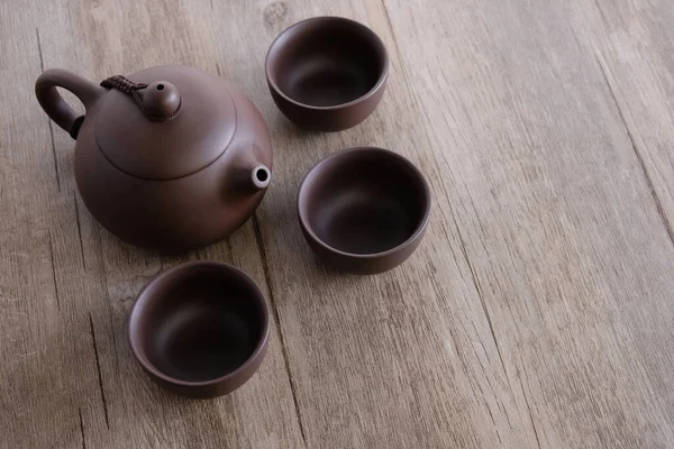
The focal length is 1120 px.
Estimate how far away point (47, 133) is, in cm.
61.8
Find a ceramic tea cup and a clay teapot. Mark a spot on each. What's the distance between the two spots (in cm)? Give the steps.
Ceramic tea cup: at (200, 329), depth: about 56.1 cm
Clay teapot: at (163, 154), depth: about 52.9 cm
Gap across the image: about 8.7 cm
Depth gap = 56.1 - 52.9 = 3.2 cm
Straight-line distance = sqrt(gap across the image^2 + depth gap^2) = sqrt(8.7^2 + 3.2^2) = 9.3 cm
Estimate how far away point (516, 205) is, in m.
0.600
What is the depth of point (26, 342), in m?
0.562
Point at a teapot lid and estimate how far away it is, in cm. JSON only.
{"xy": [165, 122], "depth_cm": 53.0}
